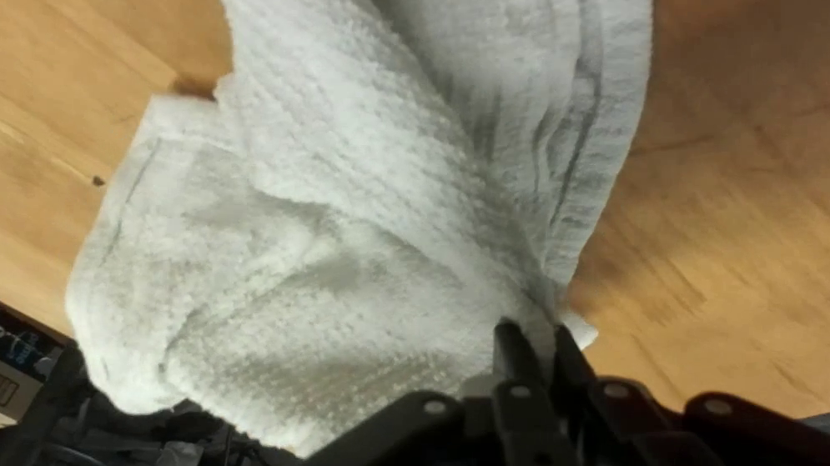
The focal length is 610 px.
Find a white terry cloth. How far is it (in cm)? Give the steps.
Location: (251, 212)
Endpoints: (98, 216), (597, 216)
Span in pixels = 597 − 98 = 499 px
True span ≈ 16.8 cm
Distance from the camera = focal length × true span ÷ span in pixels = 610 × 16.8 ÷ 499 = 20.5 cm
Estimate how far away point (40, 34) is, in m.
0.20
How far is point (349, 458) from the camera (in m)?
0.10
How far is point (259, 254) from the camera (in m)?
0.20
